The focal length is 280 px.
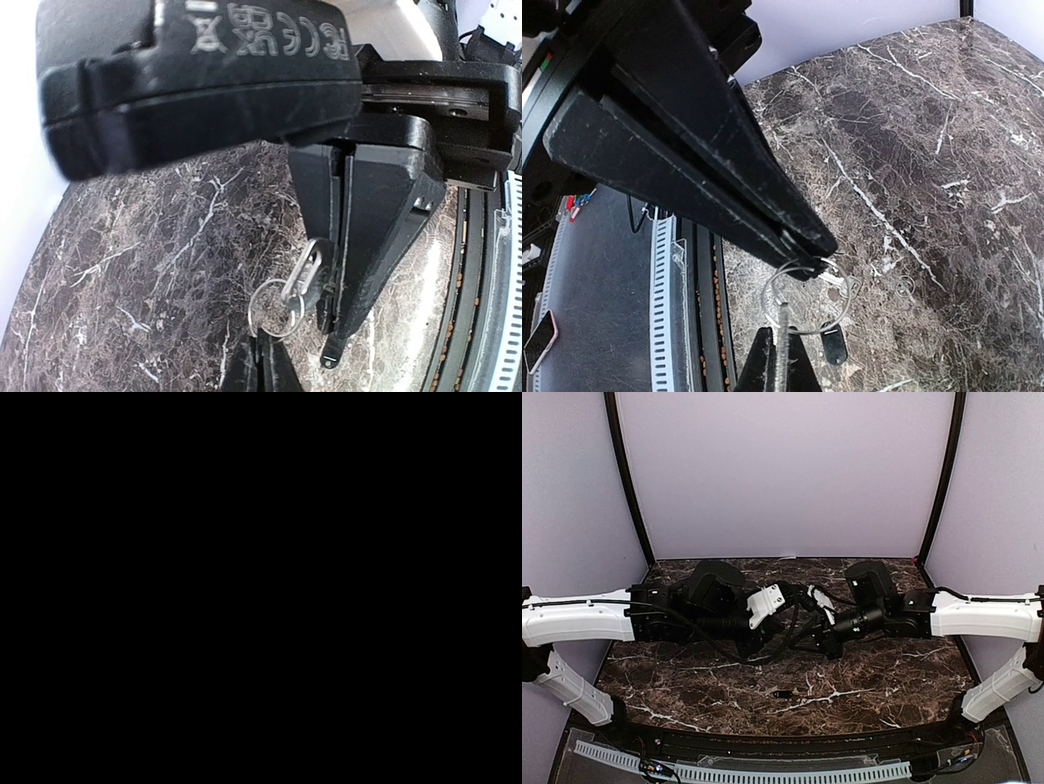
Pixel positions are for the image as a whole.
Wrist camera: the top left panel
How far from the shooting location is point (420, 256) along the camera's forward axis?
288 mm

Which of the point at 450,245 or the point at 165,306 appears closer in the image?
the point at 450,245

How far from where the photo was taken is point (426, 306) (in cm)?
25.9

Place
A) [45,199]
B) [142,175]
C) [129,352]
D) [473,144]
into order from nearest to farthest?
[473,144] → [129,352] → [142,175] → [45,199]

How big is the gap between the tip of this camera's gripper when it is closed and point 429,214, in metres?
0.086

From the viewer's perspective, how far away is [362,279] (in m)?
0.087

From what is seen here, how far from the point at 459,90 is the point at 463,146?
20mm

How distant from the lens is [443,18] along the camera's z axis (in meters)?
0.074

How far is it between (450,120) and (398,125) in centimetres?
2.3

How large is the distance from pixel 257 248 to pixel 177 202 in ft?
0.496

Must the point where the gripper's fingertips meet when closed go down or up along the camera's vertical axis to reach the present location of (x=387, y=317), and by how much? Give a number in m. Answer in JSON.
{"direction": "down", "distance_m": 0.080}

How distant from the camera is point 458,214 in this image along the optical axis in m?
0.295

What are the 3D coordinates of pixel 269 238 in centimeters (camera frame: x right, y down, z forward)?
(1.9, 5.3, 35.3)

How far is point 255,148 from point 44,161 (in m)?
0.462

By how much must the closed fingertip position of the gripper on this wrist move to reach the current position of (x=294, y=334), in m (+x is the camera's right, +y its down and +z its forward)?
(0.042, 0.102, 0.196)

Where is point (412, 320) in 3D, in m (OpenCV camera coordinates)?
(0.177, 0.138, 0.257)

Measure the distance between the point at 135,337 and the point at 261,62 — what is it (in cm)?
40.2

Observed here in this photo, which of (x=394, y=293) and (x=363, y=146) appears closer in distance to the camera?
(x=363, y=146)

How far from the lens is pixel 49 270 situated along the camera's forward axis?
1.411 feet

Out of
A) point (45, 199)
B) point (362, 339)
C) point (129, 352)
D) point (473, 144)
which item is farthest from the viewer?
point (45, 199)

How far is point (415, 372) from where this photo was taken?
228mm

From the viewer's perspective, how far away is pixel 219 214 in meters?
0.389

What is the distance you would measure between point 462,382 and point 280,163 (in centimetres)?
37.6

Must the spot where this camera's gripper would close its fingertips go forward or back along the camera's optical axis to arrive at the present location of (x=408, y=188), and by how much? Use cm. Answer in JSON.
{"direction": "back", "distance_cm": 2.4}

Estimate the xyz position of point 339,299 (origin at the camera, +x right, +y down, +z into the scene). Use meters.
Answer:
(0.031, 0.038, 0.095)

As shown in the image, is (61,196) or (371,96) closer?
(371,96)

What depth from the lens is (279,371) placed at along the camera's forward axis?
0.068 meters
